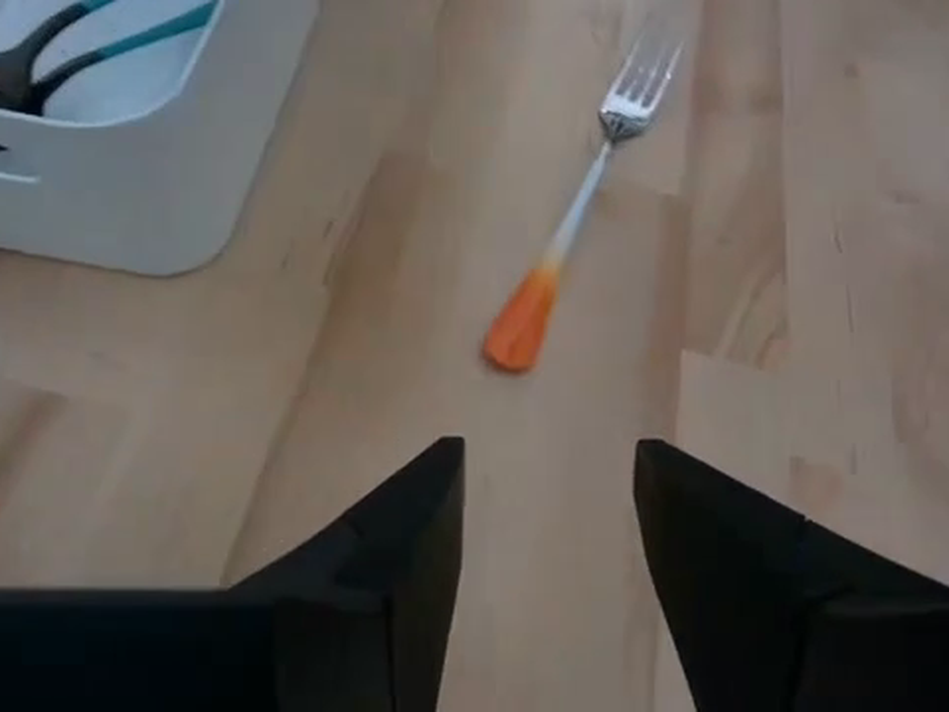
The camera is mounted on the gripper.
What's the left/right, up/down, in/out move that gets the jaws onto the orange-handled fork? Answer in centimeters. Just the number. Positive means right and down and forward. (+5.2, -6.7, +23.9)
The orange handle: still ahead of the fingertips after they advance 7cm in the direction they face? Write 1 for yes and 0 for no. 1
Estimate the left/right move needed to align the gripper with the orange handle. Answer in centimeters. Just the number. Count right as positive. -0.5
